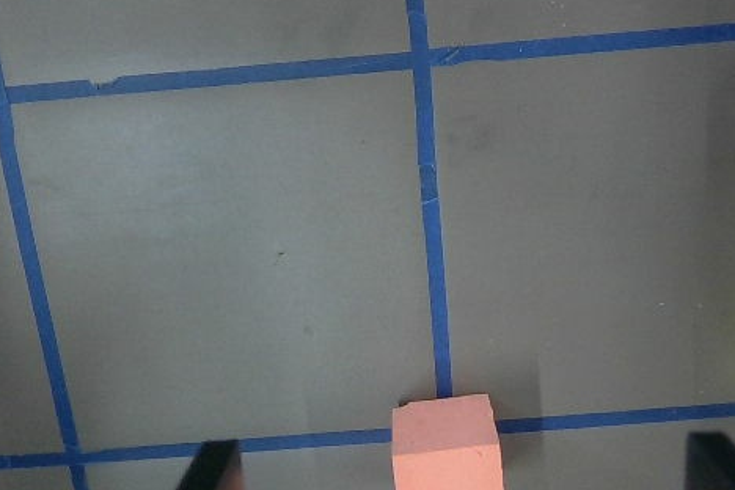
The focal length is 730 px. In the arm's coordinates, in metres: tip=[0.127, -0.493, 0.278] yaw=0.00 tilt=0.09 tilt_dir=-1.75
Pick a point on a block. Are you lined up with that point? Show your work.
Block: pixel (445, 442)
Spot straight below the gripper: (433, 203)
Offset right in the image ≈ 0.004 m
Offset up in the image ≈ -0.130 m
Image right, in the arm's axes = (cos(yaw), sin(yaw)) = (cos(0.00), sin(0.00)) = (1.000, 0.000)
Image up, in the arm's axes = (-sin(yaw), cos(yaw)) = (0.000, 1.000)
Move = offset right × image right + offset up × image up = 0.004 × (1.000, 0.000) + (-0.130) × (0.000, 1.000) = (0.004, -0.130) m
New position = tip + move = (0.127, -0.493) + (0.004, -0.130) = (0.131, -0.623) m
Distance to move = √(0.004² + (-0.130)²) = 0.130 m
Lined up (within 0.02 m)? 0.130 ≥ 0.02, so no
